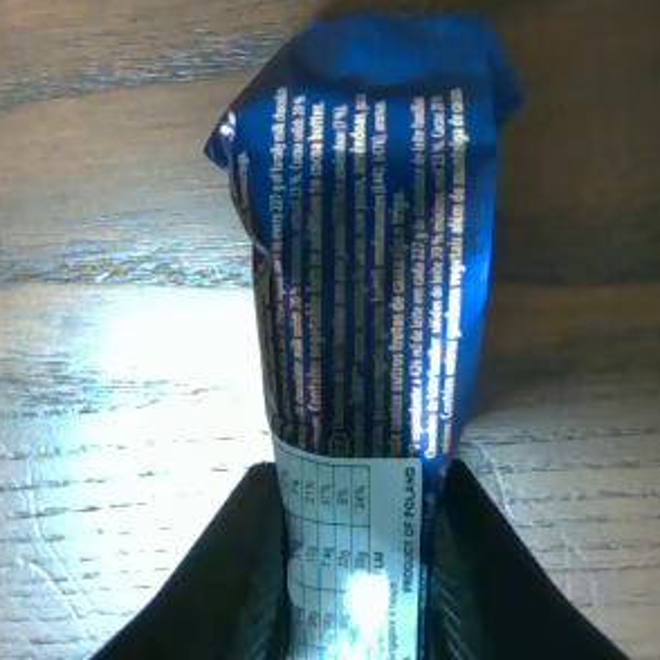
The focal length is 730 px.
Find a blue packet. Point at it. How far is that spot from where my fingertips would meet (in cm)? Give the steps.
Where the fingertips would meet: pixel (344, 520), depth ≈ 9.5 cm
Blue packet: pixel (355, 135), depth ≈ 6.9 cm
Ahead = object depth - fingertip depth = 6.9 - 9.5 = -2.6 cm
Right of the fingertips ≈ 0.1 cm
Down from the fingertips ≈ -4.6 cm
Distance = √(ahead² + right² + down²) = √((-2.6)² + 0.1² + (-4.6)²) = 5.3 cm
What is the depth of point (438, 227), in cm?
6.9
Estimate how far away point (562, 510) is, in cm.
10.9
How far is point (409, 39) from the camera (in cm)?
7.8
